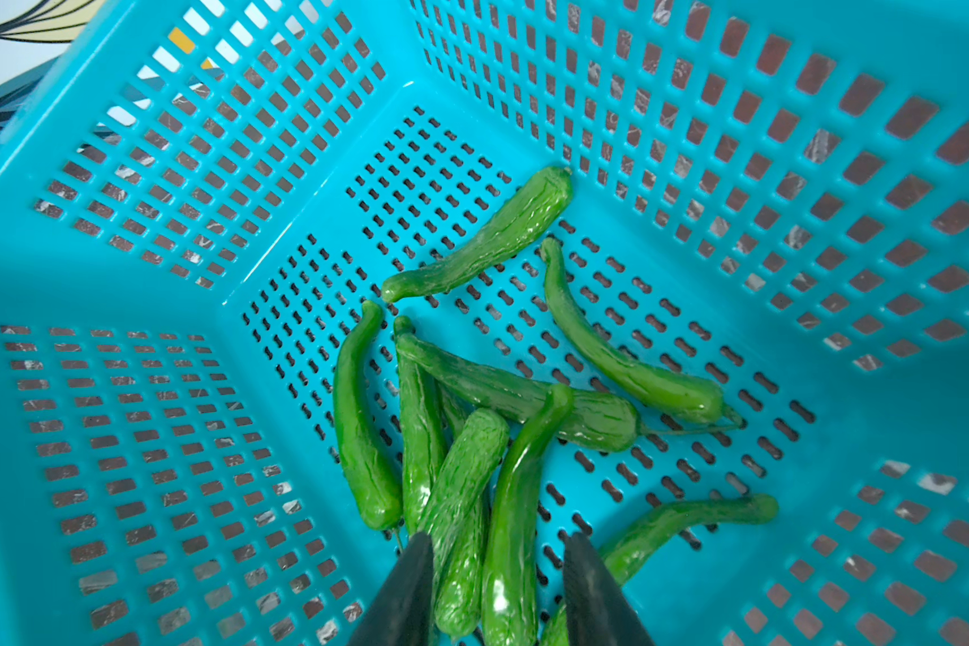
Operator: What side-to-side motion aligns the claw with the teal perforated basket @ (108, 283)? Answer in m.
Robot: 0.205 metres to the left.
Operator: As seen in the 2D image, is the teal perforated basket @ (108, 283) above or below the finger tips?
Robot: Above.
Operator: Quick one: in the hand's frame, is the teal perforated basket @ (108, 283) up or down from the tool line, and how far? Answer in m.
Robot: 0.021 metres up.
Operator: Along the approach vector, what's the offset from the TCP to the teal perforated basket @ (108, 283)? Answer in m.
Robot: 0.126 metres.
